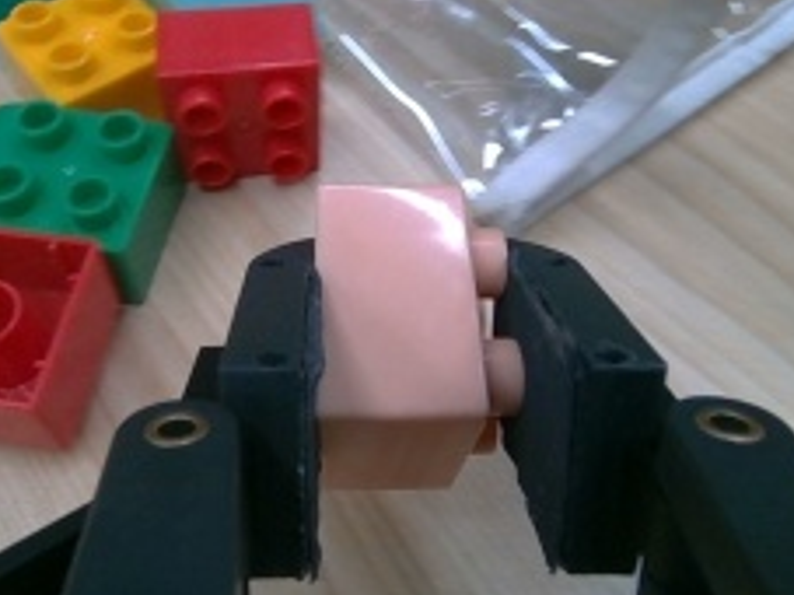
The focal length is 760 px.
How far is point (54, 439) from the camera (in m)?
0.127
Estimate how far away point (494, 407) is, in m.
0.091
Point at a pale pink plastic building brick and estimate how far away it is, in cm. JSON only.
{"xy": [421, 379], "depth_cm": 8.7}
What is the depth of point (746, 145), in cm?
18.1
